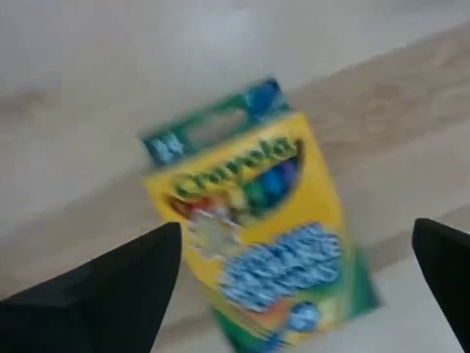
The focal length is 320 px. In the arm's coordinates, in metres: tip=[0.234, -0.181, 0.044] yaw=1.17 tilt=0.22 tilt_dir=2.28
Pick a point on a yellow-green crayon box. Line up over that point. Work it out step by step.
Yellow-green crayon box: pixel (260, 216)
Where the gripper would land: (285, 213)
Offset right in the picture: about -0.011 m
Offset up in the picture: about 0.000 m
Picture right, in the arm's axes = (cos(yaw), sin(yaw)) = (cos(1.17), sin(1.17)) = (0.390, 0.921)
Picture up, in the arm's axes = (-sin(yaw), cos(yaw)) = (-0.921, 0.390)
Move = offset right * picture right + offset up * picture up = -0.011 * (0.390, 0.921) + 0.000 * (-0.921, 0.390) = (-0.004, -0.010) m
Target = tip + move = (0.234, -0.181) + (-0.004, -0.010) = (0.230, -0.191) m
Distance to move = sqrt((-0.004)^2 + (-0.010)^2) = 0.011 m
Lined up to begin with (within 0.02 m)? 0.011 < 0.02, so yes
